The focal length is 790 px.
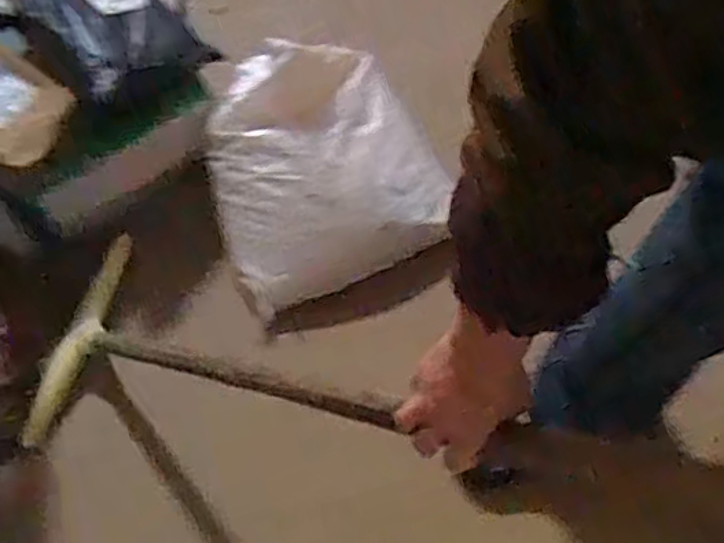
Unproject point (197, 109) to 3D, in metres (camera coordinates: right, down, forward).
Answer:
(-0.252, -0.248, 1.200)

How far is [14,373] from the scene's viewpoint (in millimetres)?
1242

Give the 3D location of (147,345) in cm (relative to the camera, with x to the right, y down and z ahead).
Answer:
(-32.1, 11.1, 117.4)

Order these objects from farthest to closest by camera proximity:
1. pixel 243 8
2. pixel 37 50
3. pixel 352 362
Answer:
pixel 243 8
pixel 352 362
pixel 37 50

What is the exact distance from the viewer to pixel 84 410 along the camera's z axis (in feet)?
3.901

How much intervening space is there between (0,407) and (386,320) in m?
0.629

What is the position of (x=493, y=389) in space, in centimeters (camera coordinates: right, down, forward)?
(9.4, 8.5, 56.4)

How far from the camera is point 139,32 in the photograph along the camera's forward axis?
1162 mm

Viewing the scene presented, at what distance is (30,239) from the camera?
1180 millimetres

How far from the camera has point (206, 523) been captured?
1.182 metres

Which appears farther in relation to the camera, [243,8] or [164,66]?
[243,8]

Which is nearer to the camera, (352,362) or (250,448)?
(250,448)

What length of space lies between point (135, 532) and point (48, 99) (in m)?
0.674

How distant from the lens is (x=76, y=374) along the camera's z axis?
116.9cm

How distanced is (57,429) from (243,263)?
373 millimetres

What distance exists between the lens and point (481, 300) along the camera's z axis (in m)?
0.475

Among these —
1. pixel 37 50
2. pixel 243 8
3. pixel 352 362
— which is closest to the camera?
pixel 37 50

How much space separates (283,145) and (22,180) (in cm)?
37.7

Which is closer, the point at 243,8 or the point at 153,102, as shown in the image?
the point at 153,102

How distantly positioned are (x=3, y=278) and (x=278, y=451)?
49.4cm

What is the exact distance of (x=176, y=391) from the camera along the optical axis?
1.145 metres

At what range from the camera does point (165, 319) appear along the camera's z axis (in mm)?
1180

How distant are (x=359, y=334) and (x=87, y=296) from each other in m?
0.434
